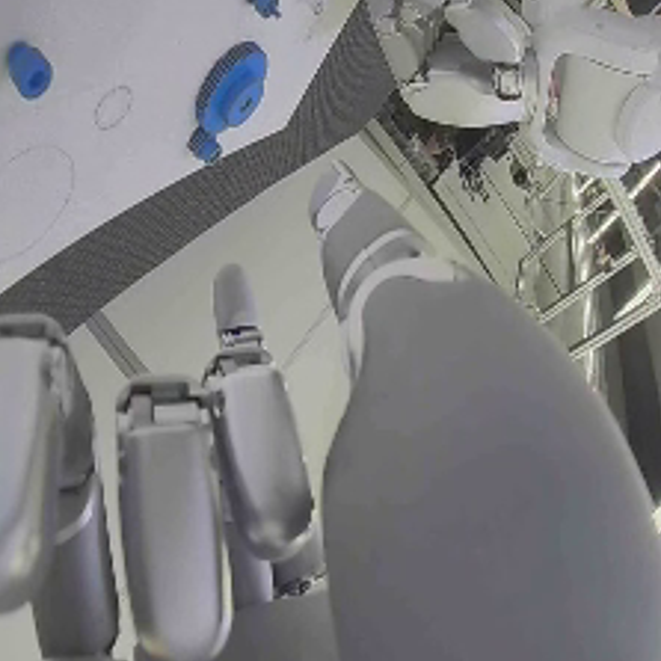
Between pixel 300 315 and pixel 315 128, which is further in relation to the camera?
pixel 300 315

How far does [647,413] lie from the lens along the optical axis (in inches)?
86.63

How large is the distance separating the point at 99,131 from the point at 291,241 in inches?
45.27

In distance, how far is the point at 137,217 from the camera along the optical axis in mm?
307

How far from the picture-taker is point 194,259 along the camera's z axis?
1166mm

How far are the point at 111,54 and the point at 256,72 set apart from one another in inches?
4.95

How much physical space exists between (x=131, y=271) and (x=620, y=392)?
3154 millimetres

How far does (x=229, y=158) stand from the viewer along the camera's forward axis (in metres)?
0.385

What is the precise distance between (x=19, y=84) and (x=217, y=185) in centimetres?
31.3

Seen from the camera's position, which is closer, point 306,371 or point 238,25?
point 238,25

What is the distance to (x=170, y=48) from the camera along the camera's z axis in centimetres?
19.4

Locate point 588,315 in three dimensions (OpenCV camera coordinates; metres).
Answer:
(1.810, -0.100, 2.476)

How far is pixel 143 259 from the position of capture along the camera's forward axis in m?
0.377

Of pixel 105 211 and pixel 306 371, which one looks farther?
pixel 306 371

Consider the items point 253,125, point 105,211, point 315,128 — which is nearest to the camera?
point 105,211

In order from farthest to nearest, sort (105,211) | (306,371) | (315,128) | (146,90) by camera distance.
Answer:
(306,371) → (315,128) → (105,211) → (146,90)

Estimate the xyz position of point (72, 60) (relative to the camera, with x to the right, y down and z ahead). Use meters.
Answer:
(-0.113, -0.096, 0.141)

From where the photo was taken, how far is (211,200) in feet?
1.408

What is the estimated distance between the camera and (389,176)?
128.1cm

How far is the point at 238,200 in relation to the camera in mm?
497

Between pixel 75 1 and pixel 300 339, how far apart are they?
1151 mm

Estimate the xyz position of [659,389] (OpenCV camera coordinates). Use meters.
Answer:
(2.271, 0.303, 2.199)

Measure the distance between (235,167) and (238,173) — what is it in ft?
0.074
